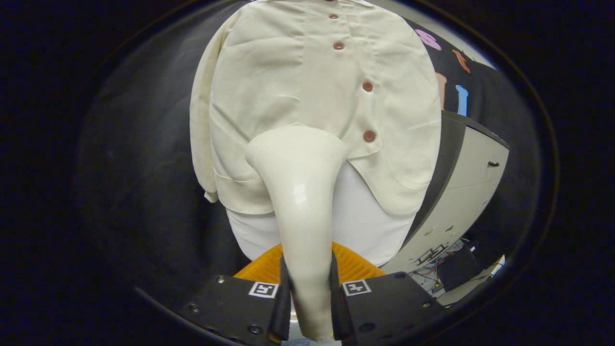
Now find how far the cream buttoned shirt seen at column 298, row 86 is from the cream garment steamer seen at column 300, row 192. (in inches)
5.8 inches or so.
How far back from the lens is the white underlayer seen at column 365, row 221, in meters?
The white underlayer seen at column 365, row 221 sits about 0.239 meters away.
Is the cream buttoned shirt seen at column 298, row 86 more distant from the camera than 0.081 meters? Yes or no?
Yes.
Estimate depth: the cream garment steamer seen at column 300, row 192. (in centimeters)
11.2 centimeters or so.
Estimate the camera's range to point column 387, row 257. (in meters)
About 0.281 meters from the camera.
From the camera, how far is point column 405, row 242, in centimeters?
That's 34.6 centimeters.
